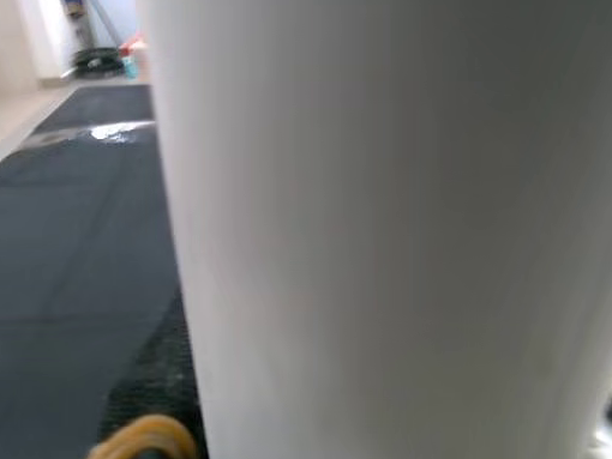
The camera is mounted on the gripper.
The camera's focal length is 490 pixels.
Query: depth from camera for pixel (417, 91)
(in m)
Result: 0.044 m.
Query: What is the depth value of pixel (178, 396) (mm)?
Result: 69 mm.
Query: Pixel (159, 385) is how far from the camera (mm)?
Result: 70 mm.
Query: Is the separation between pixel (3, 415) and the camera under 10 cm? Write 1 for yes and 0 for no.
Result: 0
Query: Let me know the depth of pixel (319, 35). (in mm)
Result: 43 mm.
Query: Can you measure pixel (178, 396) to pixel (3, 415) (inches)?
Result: 9.6 in.
